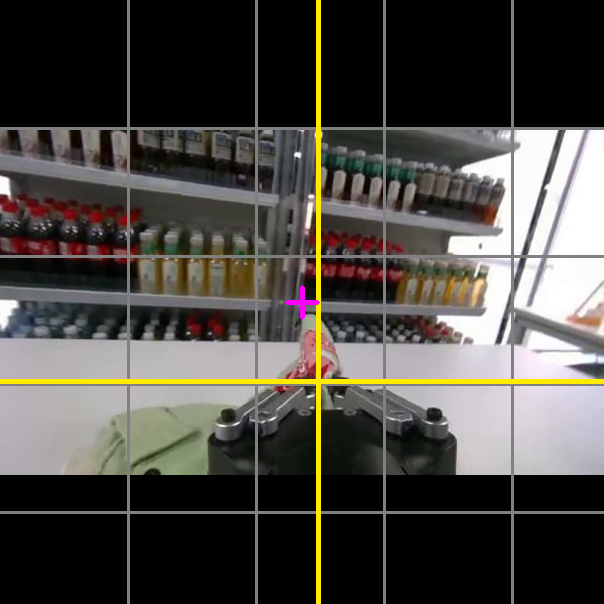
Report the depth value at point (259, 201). The photo places point (259, 201) at a depth of 1019 millimeters.
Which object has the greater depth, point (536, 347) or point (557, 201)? In terms of distance to the camera, between point (536, 347) and point (557, 201) the larger belongs to point (536, 347).
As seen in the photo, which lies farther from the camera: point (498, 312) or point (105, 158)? Between point (498, 312) and point (105, 158), the greater distance from the camera belongs to point (498, 312).
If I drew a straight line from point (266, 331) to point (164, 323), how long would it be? As the crow flies, point (266, 331) to point (164, 323) is 389 millimeters.
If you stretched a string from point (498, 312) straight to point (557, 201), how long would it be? Going straight from point (498, 312) to point (557, 201) covers 847 millimeters.
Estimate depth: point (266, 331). In camera coordinates, point (266, 331) has a depth of 1187 millimeters.
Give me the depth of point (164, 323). Looking through the camera, point (164, 323) is about 1181 millimeters away.
